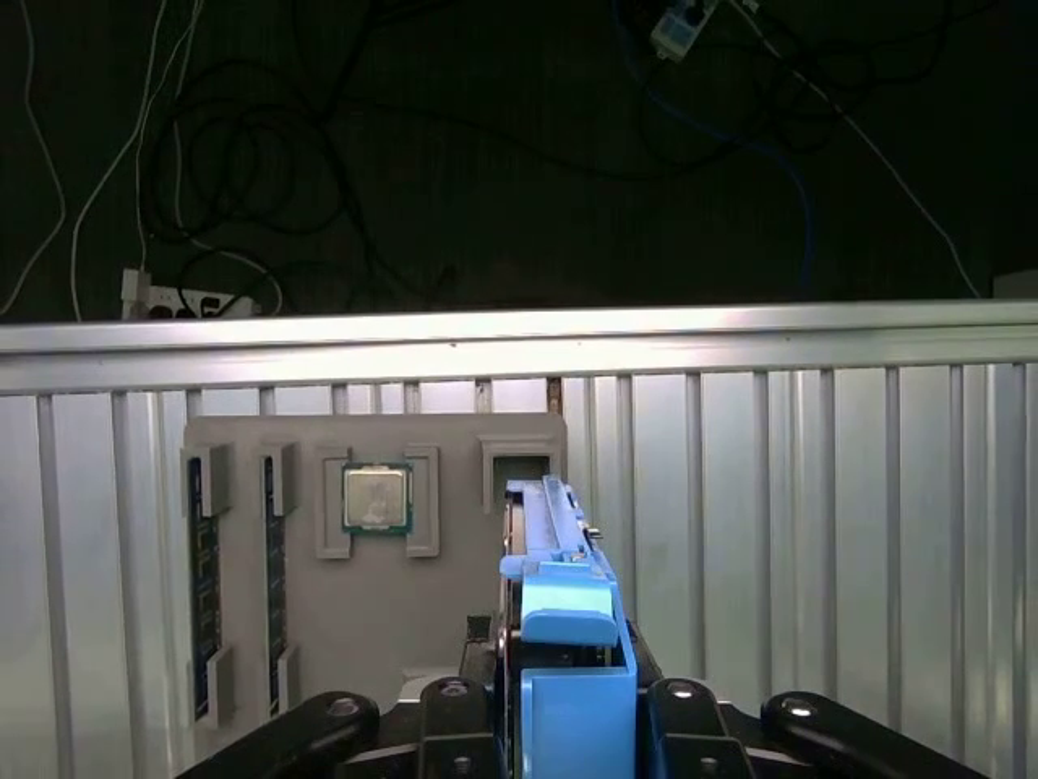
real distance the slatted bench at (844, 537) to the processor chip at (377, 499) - 27 centimetres.
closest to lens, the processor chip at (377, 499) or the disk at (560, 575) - The disk.
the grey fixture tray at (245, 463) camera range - 34 centimetres.
